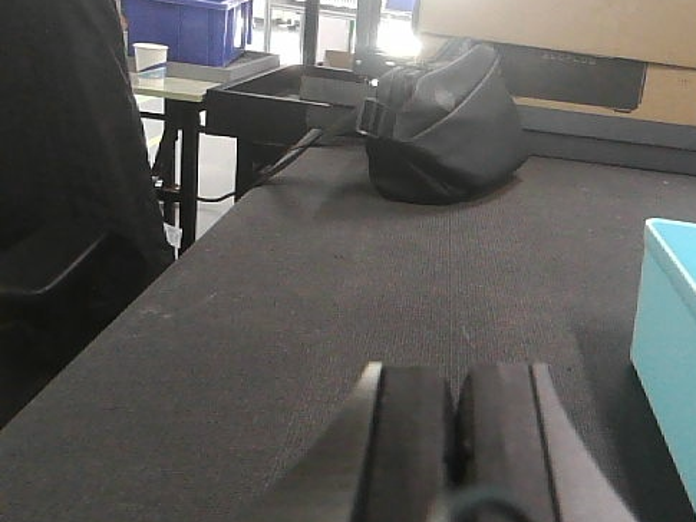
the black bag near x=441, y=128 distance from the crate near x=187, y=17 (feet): 4.3
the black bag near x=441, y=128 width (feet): 0.6
